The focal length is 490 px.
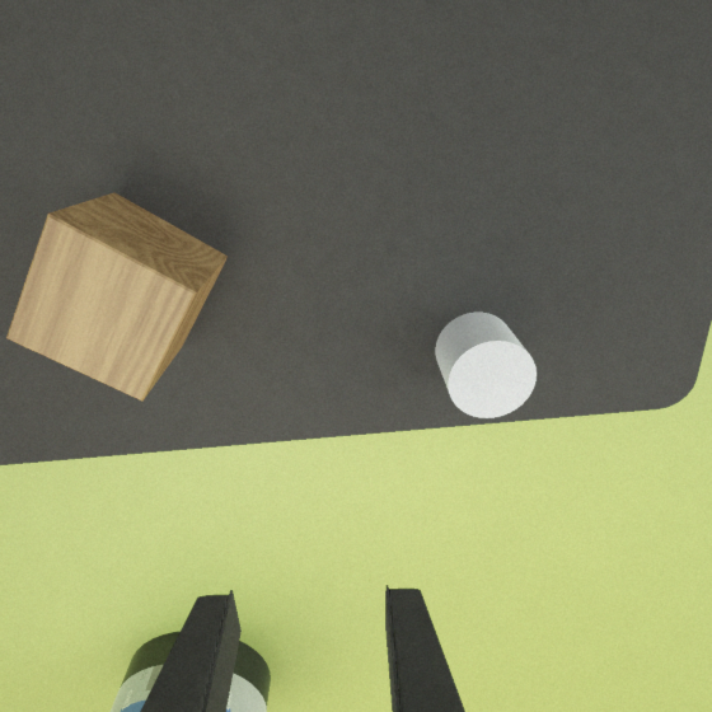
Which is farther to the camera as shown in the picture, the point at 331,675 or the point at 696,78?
the point at 331,675

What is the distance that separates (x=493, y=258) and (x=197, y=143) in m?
0.092

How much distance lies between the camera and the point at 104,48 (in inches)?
4.86

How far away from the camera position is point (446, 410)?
173 millimetres

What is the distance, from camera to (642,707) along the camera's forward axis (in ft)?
0.847

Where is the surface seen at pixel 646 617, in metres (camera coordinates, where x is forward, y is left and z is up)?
(0.226, -0.135, -0.121)

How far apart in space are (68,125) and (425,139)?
0.317 ft

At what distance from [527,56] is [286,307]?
0.095 meters

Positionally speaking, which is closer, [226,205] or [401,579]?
[226,205]

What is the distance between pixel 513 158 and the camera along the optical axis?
137 mm

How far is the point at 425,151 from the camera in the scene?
13.5 cm

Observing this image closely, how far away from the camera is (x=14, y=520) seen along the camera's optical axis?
0.193 metres

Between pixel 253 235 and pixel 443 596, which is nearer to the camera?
pixel 253 235

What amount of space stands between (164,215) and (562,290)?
12.3cm

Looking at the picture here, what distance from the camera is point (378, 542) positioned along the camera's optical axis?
0.202 metres

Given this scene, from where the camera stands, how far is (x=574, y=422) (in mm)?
178

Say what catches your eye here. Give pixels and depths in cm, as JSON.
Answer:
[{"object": "block", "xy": [113, 293], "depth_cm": 11.5}, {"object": "cylinder", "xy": [485, 365], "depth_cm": 13.9}]

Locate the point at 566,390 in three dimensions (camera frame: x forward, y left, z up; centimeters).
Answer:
(17.0, -7.4, -1.2)
